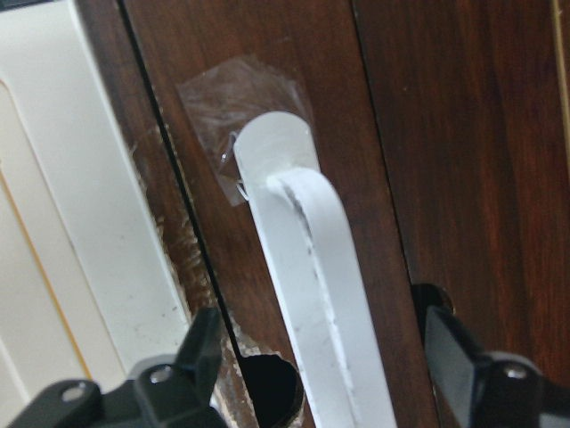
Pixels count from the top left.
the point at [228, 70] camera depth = 5.8 inches.
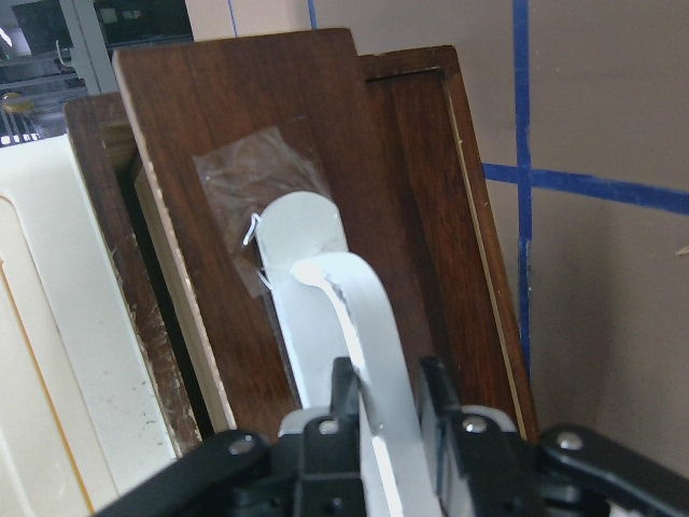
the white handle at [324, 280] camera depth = 5.6 inches.
